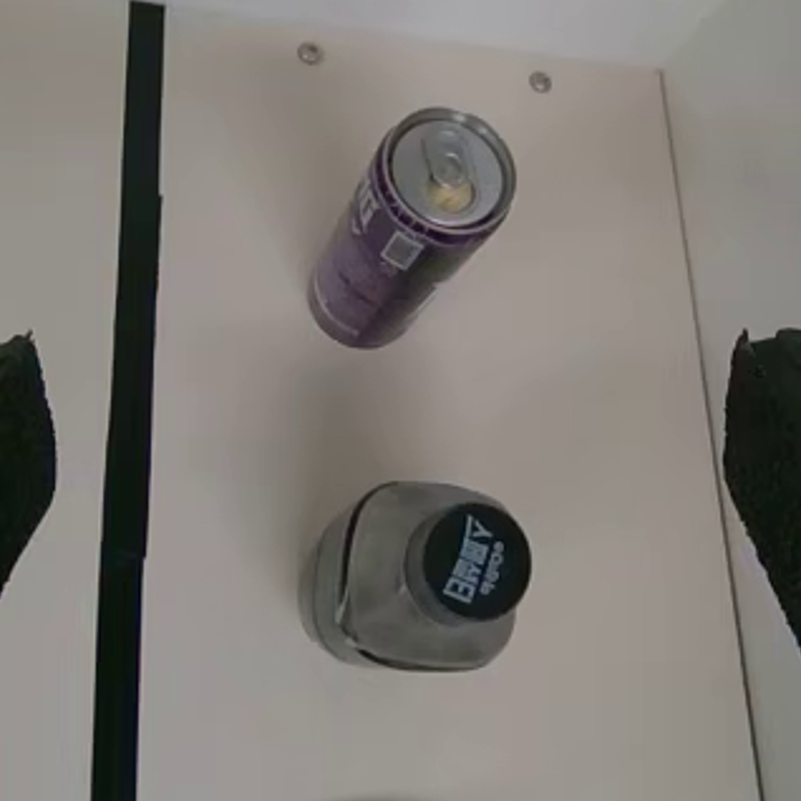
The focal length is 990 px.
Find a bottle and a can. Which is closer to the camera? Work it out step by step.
Bottle: at (416, 578), depth ≈ 32.0 cm
Can: at (434, 197), depth ≈ 38.2 cm
Depths: 32.0 < 38.2
Closer to the camera: bottle
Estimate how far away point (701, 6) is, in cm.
57.6
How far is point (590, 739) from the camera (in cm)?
48.2
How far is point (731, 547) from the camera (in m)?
0.538
